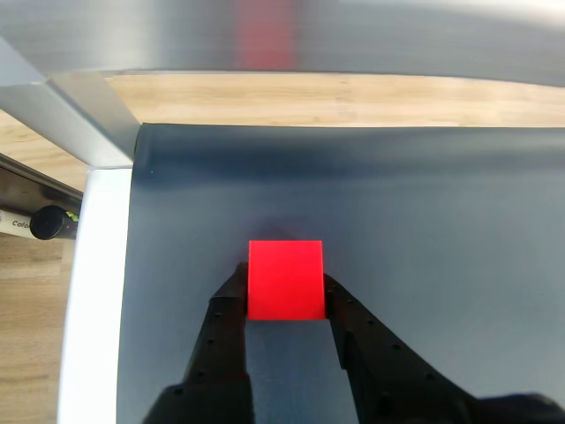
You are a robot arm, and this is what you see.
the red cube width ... 4 centimeters
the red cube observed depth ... 10 centimeters
